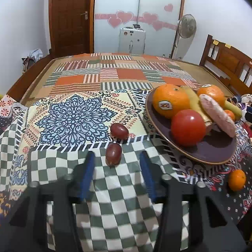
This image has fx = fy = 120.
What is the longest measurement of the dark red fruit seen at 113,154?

29 millimetres

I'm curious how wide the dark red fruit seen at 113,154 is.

19 millimetres

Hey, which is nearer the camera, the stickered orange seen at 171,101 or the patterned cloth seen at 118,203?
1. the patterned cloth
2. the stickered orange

1.

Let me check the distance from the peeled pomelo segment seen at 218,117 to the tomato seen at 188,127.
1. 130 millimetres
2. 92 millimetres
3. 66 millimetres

3.

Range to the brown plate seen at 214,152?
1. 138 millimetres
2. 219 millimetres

1.

